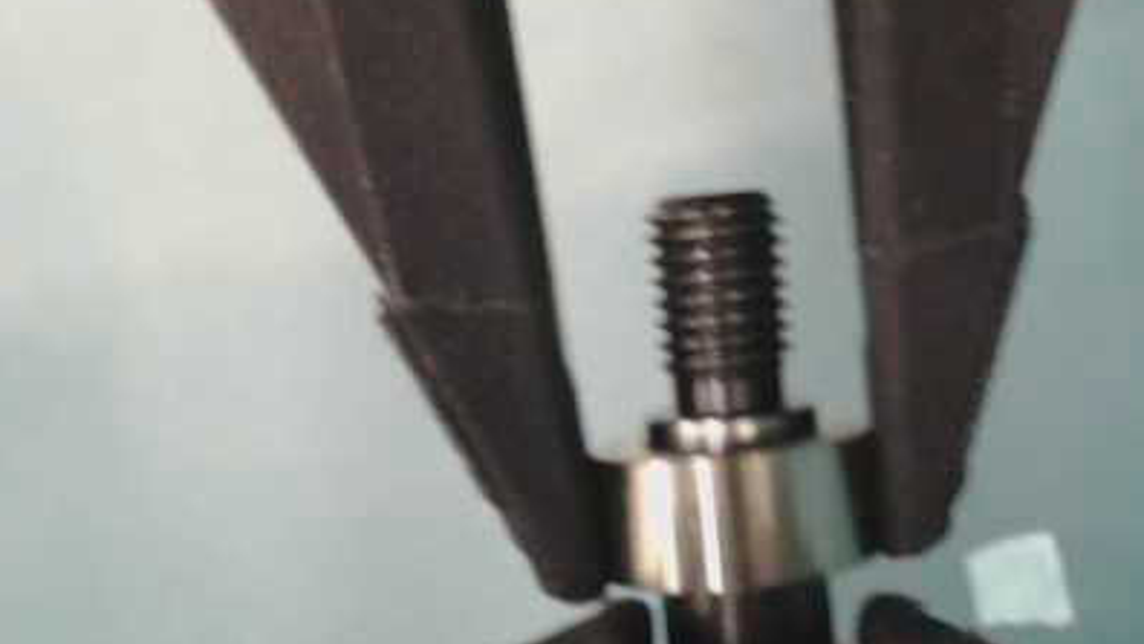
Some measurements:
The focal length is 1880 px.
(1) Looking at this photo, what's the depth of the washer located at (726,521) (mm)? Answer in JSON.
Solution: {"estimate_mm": 141}
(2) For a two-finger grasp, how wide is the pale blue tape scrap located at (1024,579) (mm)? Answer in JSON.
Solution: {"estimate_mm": 13}
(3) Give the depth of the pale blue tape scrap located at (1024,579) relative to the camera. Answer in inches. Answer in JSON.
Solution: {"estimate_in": 9.5}
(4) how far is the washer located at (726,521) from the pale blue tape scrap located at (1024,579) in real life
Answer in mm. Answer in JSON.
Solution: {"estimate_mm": 106}
